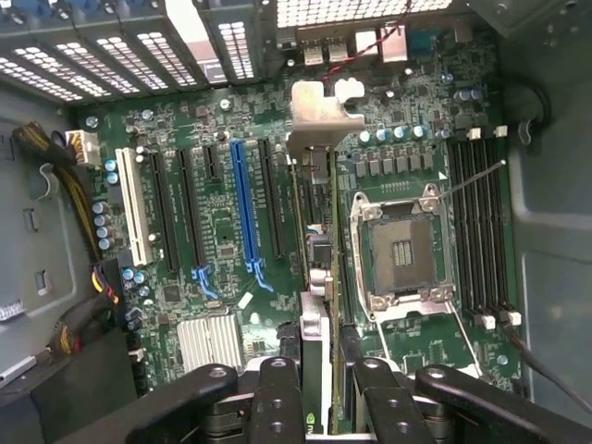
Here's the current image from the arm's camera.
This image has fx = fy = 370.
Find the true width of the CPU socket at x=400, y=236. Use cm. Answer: About 7.6 centimetres
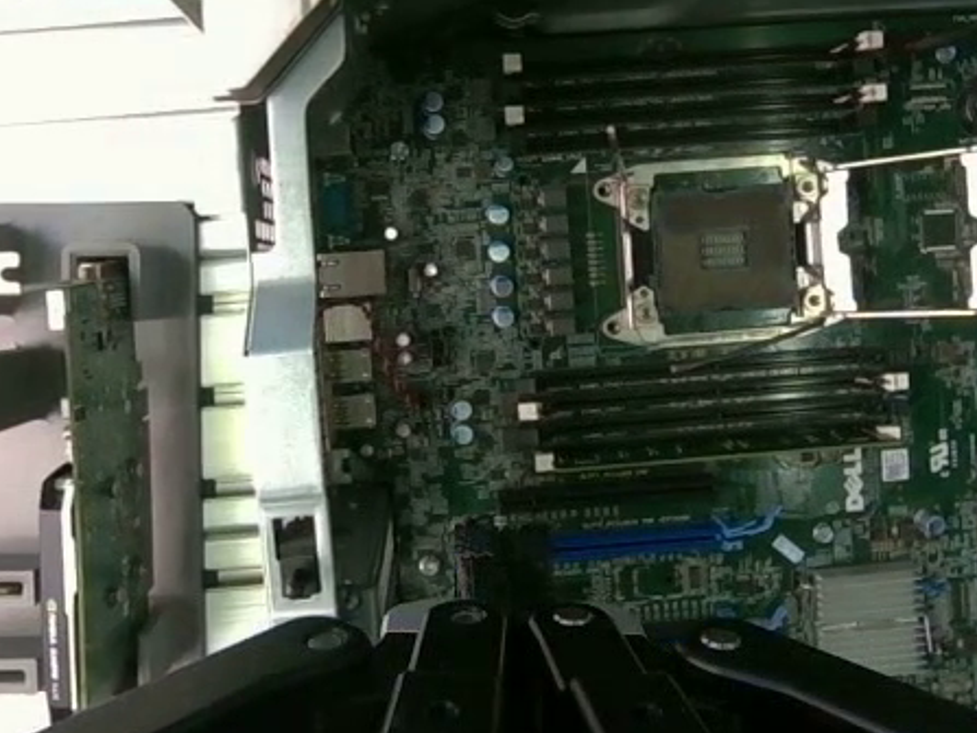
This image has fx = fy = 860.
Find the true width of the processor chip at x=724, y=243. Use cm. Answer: About 5.7 centimetres
